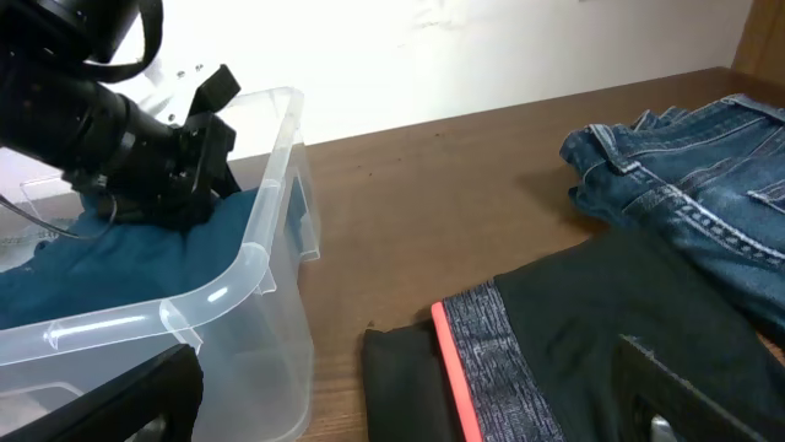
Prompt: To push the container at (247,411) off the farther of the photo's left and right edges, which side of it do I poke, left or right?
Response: left

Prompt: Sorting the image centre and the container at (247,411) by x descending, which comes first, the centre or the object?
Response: the centre

